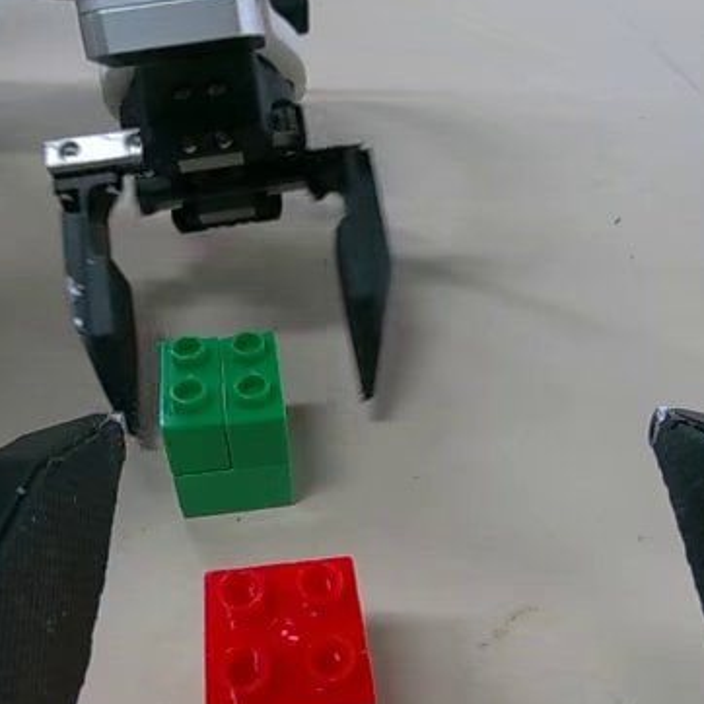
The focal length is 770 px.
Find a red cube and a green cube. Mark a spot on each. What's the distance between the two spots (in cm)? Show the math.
Red cube: pixel (290, 669), depth: about 13.8 cm
Green cube: pixel (224, 421), depth: about 18.3 cm
Difference in the image plane: about 4.4 cm
Depth difference = 18.3 - 13.8 = 4.5 cm
Straight-line distance = sqrt(difference in the image plane^2 + depth difference^2) = sqrt(4.4^2 + 4.5^2) = 6.3 cm
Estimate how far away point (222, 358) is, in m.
0.197
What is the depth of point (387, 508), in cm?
20.5
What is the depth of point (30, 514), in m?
0.070
